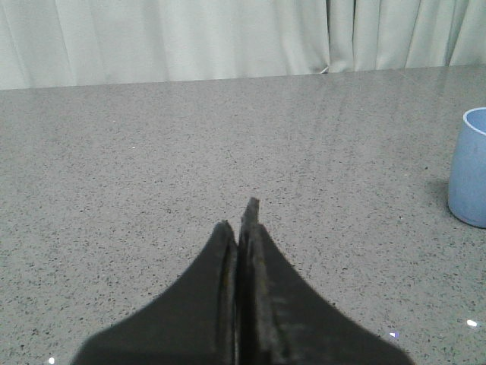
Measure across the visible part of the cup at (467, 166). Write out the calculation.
Actual span: about 11.3 cm
Edges: (467, 112), (467, 222)
Span in the image = 222 - 112 = 110 px
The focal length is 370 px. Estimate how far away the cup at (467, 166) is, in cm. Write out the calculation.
Depth = focal length * actual span / span in the image = 370 * 11.3 / 110 = 38.0 cm
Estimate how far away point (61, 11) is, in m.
0.68
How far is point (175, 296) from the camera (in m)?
0.07
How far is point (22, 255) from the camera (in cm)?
35.8
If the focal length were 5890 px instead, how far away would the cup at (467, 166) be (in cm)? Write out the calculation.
Depth = focal length * actual span / span in the image = 5890 * 11.3 / 110 = 605.1 cm
